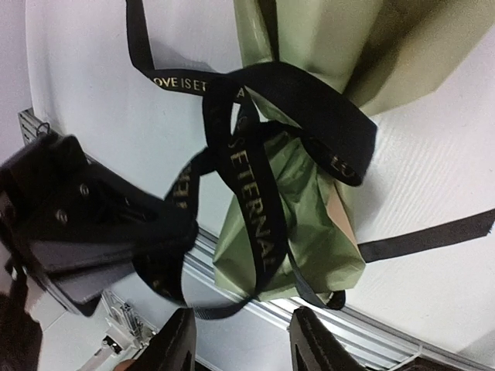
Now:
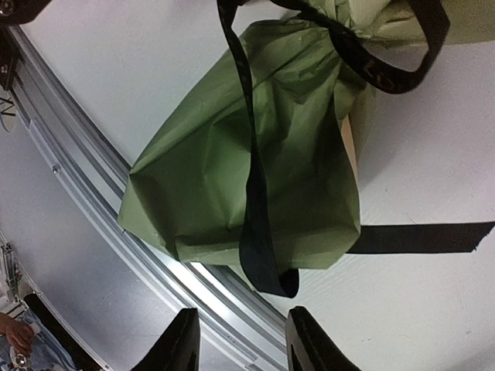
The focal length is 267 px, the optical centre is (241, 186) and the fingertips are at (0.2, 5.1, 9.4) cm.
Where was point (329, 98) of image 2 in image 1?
[316, 189]
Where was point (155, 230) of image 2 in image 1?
[239, 288]
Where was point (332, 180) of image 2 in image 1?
[340, 233]
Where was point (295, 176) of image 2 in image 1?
[314, 236]
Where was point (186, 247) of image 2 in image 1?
[262, 293]
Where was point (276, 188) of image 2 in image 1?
[305, 247]
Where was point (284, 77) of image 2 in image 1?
[283, 182]
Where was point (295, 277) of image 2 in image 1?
[336, 296]
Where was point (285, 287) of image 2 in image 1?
[331, 305]
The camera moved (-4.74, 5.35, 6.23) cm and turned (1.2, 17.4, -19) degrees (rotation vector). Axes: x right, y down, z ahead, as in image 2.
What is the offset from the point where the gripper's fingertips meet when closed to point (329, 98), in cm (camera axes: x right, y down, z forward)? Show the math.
In image 1: (316, 189)
Lens distortion: small
Corrected for the turn = (316, 189) rotated by (-1.2, -17.4, 19) degrees = (229, 205)
Parallax in y = 205 - 98 = 107 px
Pixels from centre = 205 - 186 = 19 px
Depth = (focal length × move down - pixels from centre × move ahead) / parallax = (267 × 5.35 - 19 × 6.23) / 107 = (1428.45 - 118.37) / 107 = 1310.08 / 107 = 12.2 cm
Right of the camera ≈ 4.3 cm
Down from the camera ≈ -4.3 cm
From the fingertips = (right, down, depth) - fingertips = (4.3, -4.3, 12.2) - (0.2, 5.1, 9.4) = (4.1, -9.4, 2.8) cm
Would closing now pinch that exact spot? no
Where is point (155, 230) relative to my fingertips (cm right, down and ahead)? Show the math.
In image 1: (239, 288)
Lens distortion: too large to triangulate
Depth ≈ 14.3 cm
Right of the camera ≈ -4.9 cm
Down from the camera ≈ 2.5 cm
From the fingertips = (right, down, depth) - fingertips = (-4.9, 2.5, 14.3) - (0.2, 5.1, 9.4) = (-5.1, -2.6, 4.9) cm
Would closing now pinch that exact spot? no
